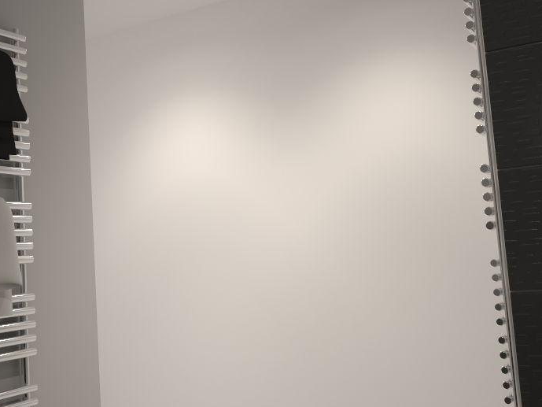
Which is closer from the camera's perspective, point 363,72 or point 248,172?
point 363,72

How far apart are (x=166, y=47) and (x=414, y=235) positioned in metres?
1.66

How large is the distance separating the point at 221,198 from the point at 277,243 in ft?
1.26

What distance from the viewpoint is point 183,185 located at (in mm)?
3571

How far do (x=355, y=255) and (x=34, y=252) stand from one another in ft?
5.06

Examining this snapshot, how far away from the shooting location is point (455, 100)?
9.35ft

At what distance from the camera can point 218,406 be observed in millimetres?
3424

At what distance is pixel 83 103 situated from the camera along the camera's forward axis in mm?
2109

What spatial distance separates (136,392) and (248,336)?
765 millimetres

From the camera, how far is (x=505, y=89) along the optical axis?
1588 millimetres

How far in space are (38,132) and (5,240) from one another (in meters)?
0.38

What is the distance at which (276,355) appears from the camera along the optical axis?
3.26 m

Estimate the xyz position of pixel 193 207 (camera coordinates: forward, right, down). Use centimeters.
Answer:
(354, -39, 2)

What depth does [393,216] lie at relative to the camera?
2.98 meters

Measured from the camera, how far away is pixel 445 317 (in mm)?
2854

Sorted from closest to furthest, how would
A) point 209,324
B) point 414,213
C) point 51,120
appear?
point 51,120 < point 414,213 < point 209,324

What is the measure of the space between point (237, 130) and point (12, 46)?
5.38ft

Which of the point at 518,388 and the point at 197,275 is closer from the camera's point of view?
the point at 518,388

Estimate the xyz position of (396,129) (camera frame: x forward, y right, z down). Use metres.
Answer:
(2.99, 0.54, -0.32)

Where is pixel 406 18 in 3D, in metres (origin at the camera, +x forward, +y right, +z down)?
(2.97, 0.59, -0.80)

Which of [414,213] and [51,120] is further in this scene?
[414,213]

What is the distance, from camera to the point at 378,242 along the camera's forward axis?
9.89 ft

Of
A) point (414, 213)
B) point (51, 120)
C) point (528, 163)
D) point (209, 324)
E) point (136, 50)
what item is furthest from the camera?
point (136, 50)
